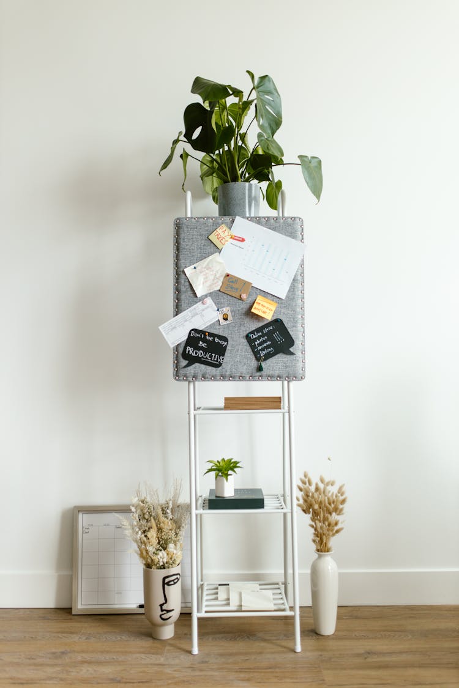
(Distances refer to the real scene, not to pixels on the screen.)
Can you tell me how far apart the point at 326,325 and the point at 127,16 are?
4.87ft

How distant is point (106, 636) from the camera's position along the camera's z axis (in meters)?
2.03

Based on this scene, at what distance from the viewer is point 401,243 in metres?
2.33

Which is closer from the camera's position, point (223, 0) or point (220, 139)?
point (220, 139)

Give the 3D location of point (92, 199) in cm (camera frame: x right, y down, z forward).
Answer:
(-55, -59, 235)

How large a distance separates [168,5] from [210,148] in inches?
32.5

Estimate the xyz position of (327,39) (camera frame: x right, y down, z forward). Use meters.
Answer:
(0.39, -1.22, 2.33)

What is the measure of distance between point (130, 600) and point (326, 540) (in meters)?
0.80

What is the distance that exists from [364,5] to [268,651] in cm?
245

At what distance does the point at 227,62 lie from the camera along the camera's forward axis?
2.32 metres

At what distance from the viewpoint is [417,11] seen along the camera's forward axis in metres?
2.33

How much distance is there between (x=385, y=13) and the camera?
7.66 feet

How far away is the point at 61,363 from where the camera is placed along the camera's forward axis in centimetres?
233

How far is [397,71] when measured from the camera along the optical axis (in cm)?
233

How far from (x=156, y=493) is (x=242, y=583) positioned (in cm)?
46

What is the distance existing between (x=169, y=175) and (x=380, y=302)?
991mm

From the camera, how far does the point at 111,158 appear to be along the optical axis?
2.35 m

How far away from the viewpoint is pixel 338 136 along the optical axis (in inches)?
91.7

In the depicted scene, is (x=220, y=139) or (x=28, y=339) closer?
(x=220, y=139)

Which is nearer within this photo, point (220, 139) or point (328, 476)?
point (220, 139)

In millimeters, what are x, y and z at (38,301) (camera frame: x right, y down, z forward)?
(-766, -170, 2336)
